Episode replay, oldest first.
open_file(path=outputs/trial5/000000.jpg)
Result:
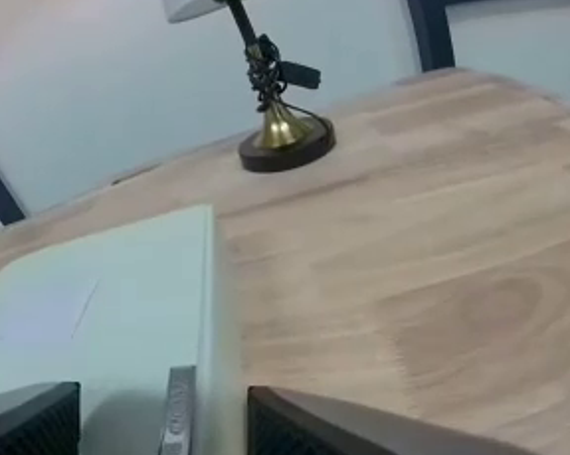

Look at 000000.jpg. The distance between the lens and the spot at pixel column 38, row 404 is 2.2 inches.
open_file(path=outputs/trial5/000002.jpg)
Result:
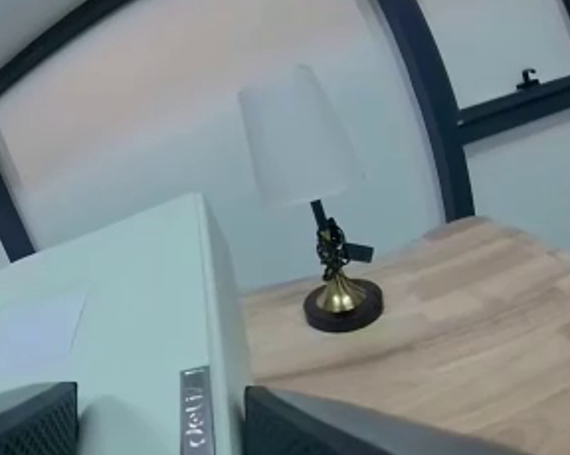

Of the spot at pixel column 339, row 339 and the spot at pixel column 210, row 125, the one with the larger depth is the spot at pixel column 210, row 125.
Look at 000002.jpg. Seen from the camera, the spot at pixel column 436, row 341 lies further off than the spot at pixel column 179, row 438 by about 12.0 inches.
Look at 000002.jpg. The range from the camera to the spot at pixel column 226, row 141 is 36.1 inches.
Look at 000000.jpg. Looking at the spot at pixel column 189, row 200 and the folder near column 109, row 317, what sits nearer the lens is the folder near column 109, row 317.
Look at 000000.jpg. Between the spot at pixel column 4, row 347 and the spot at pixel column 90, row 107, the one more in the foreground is the spot at pixel column 4, row 347.
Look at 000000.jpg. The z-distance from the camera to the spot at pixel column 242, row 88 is 32.0 inches.
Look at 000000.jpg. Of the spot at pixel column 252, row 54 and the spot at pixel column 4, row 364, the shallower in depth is the spot at pixel column 4, row 364.
